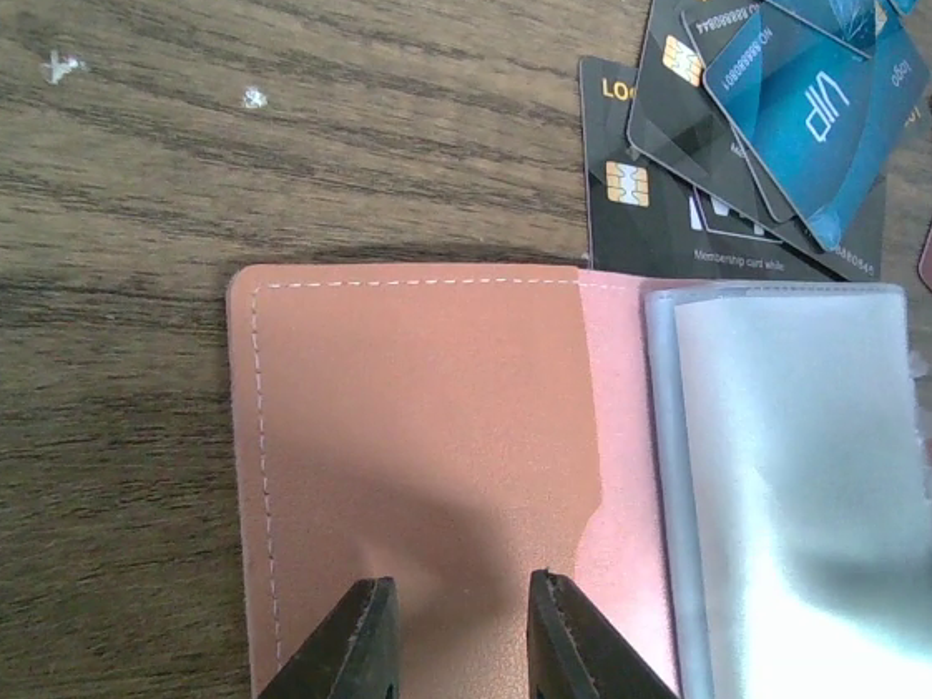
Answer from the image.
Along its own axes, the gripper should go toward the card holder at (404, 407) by 0.9 centimeters left and 2.5 centimeters up.
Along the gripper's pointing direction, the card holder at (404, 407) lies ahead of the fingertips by 1.8 centimeters.
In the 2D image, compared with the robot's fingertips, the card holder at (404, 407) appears higher.
